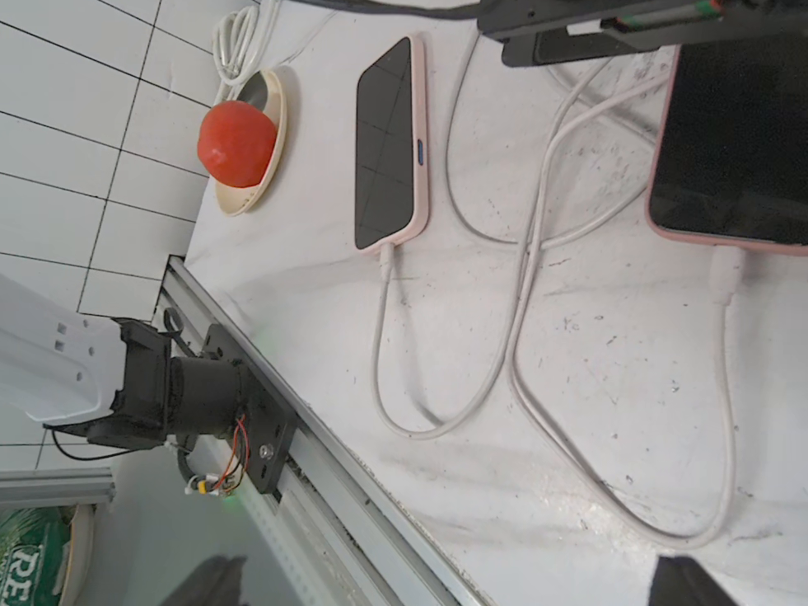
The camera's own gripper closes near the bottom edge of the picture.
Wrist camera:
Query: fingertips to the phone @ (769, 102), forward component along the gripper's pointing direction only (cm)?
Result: 16.5 cm
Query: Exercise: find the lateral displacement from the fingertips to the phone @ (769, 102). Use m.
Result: 0.127 m to the right
